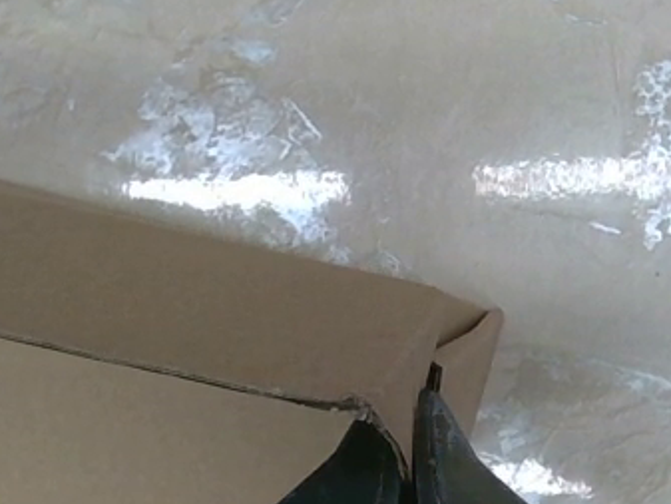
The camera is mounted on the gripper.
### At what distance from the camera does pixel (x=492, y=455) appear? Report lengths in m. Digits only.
0.324

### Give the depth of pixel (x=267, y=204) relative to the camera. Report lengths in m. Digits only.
0.353

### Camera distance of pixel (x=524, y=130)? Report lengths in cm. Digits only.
32.3

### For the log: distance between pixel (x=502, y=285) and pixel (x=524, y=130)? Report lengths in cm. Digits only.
6.5

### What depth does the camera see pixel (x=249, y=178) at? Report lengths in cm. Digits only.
35.6

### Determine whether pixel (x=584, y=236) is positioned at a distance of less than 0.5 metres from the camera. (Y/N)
Y

